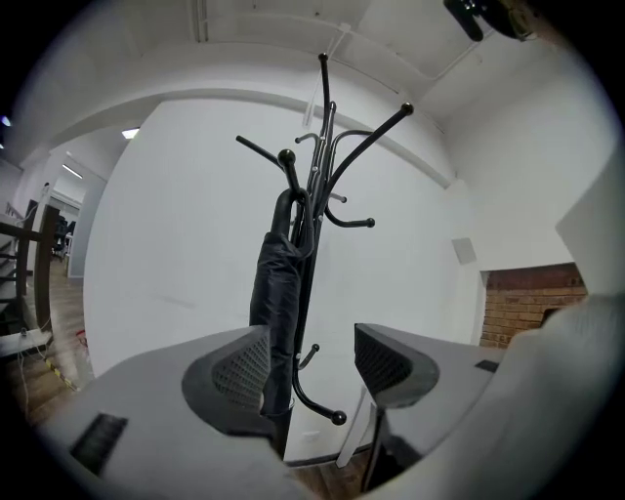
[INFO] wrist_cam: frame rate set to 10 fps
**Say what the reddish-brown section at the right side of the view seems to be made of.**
It seems to be made of bricks.

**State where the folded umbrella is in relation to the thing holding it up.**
The folded umbrella is hanging on the black coat rack.

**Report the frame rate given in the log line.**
The frame rate is 10 fps.

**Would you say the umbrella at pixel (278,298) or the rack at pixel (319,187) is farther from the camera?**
the rack

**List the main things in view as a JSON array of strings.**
["coat rack", "folded umbrella", "white wall", "brickwork", "wooden floor", "gripper jaws"]

